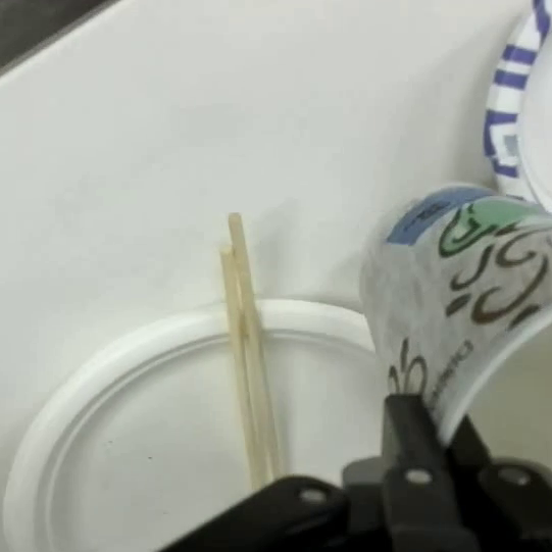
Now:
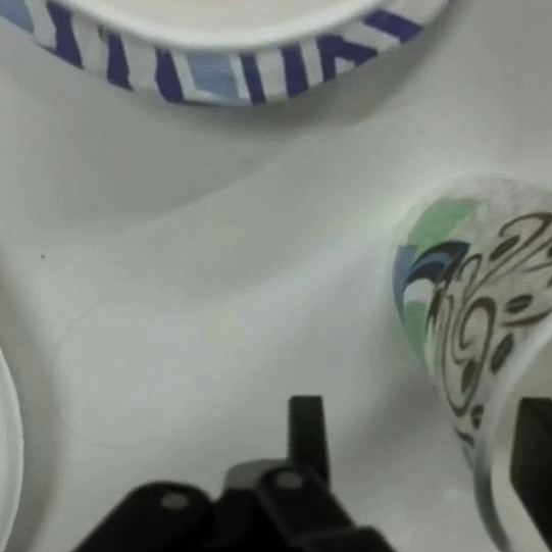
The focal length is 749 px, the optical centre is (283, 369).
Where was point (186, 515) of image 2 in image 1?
on the gripper
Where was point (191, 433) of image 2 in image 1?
out of view
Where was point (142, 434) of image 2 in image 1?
hidden
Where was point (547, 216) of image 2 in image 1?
out of view
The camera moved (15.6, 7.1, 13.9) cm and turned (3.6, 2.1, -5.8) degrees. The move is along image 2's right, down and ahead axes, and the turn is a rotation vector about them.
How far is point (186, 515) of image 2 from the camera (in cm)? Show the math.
Match in image 1: it moves with the camera, so can't triangulate
Estimated depth ≈ 11.4 cm
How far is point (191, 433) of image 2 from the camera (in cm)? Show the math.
Match in image 1: out of view, so can't triangulate
Estimated depth ≈ 26.9 cm
